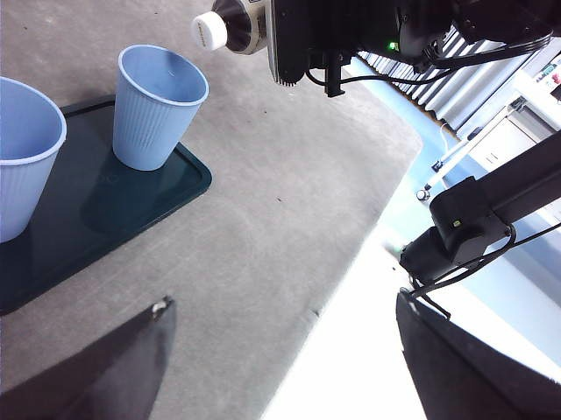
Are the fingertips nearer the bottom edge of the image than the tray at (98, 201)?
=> Yes.
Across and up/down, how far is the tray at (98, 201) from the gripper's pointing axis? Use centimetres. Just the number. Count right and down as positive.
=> (-18.2, 5.6)
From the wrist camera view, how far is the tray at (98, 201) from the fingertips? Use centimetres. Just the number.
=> 32.1
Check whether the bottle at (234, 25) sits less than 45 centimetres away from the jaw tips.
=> Yes.
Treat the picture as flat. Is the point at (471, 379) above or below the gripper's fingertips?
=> Below.
